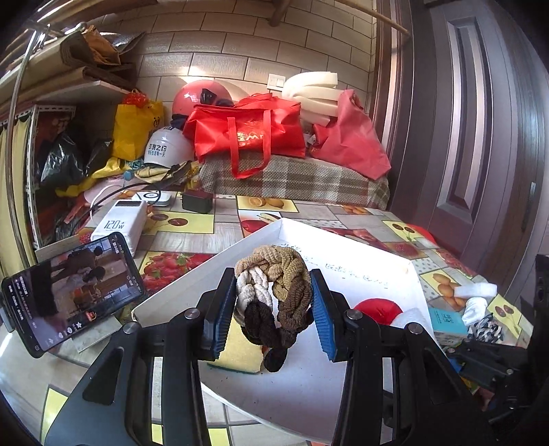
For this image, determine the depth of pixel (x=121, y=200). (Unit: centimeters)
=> Roughly 33.2 centimeters
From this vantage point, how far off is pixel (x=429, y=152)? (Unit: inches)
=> Roughly 29.3 inches
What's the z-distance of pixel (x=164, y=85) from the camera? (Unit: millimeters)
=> Roughly 759 millimeters
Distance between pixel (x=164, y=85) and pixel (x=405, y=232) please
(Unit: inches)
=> Roughly 46.0 inches
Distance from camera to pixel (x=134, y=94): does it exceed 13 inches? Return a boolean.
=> True
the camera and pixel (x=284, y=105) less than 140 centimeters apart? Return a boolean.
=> True
